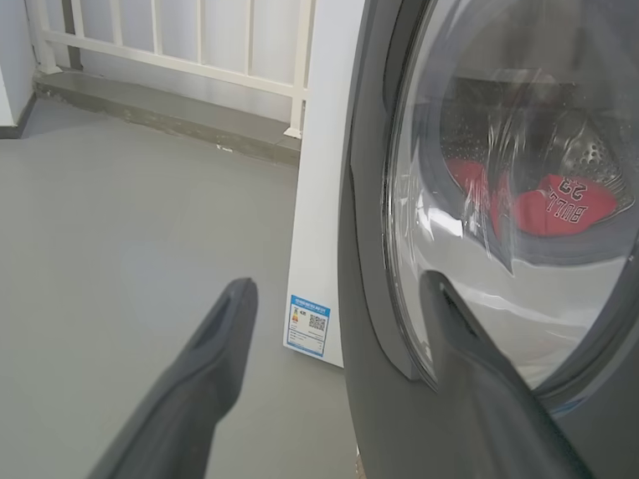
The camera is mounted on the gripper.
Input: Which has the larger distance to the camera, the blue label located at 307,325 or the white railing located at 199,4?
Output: white railing
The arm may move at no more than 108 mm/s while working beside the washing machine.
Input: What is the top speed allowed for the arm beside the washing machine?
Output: 108 mm/s
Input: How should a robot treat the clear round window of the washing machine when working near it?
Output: Move slowly and avoid knocking or scratching the clear window with the fingers.
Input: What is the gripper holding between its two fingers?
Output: The gripper is holding nothing.
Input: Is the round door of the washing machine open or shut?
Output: The round door is shut.
